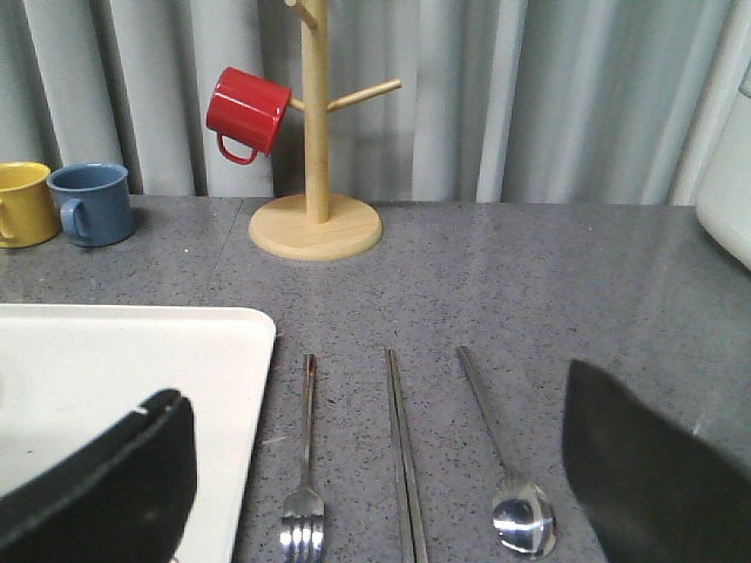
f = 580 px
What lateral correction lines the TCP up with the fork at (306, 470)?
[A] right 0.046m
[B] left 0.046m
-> [B] left 0.046m
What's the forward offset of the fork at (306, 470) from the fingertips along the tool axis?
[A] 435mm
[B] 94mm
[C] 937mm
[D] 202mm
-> [D] 202mm
